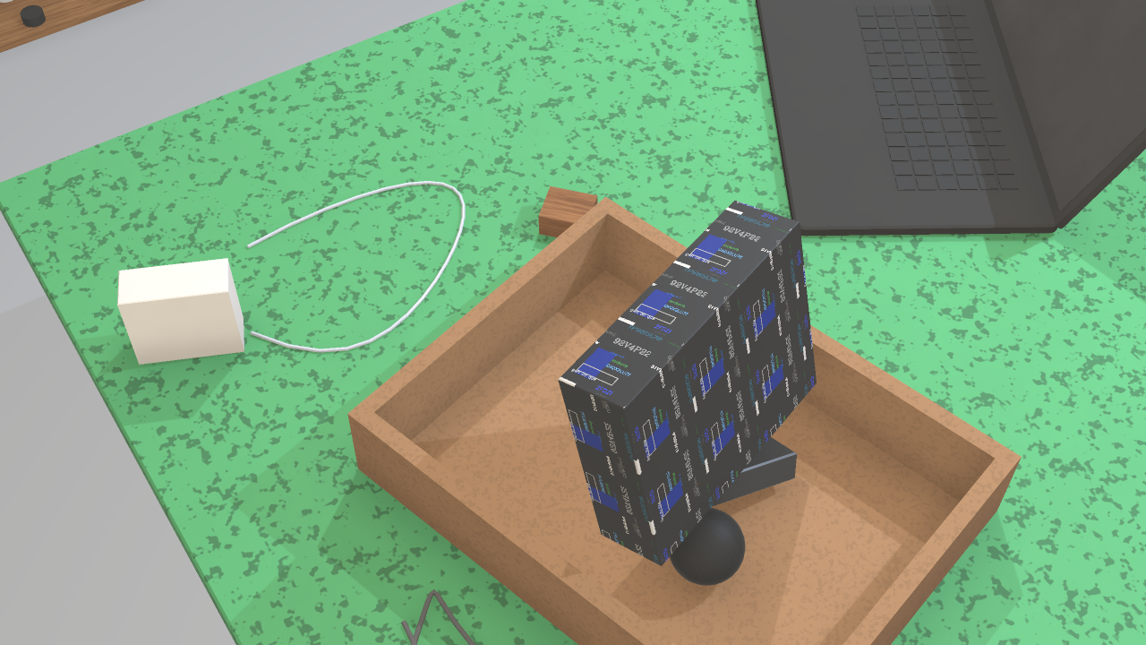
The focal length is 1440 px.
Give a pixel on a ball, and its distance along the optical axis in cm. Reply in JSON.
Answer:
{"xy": [711, 550], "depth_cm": 103.5}

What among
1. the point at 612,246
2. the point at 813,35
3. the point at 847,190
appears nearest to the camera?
the point at 612,246

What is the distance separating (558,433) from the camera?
3.804ft

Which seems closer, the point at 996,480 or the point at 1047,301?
the point at 996,480

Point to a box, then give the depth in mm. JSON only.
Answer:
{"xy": [181, 311], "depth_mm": 1159}

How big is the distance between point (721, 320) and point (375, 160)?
0.50 m

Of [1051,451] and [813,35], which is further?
[813,35]

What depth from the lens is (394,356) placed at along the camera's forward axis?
1.21 metres

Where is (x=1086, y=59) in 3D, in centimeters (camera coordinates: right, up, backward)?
(46.7, 23.9, -131.5)

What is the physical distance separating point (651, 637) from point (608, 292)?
1.217 ft

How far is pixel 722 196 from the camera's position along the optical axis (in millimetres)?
1331

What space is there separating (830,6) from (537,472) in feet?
2.09

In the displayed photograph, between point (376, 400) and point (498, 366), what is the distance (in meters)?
0.14

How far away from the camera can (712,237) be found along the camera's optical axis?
1.01 m

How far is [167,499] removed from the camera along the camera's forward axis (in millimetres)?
1120

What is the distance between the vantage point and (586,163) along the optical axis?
1.36 metres

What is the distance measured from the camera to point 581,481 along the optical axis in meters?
1.13

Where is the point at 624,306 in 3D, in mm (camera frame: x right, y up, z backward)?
(44, 13, -1243)

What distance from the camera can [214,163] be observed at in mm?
1351
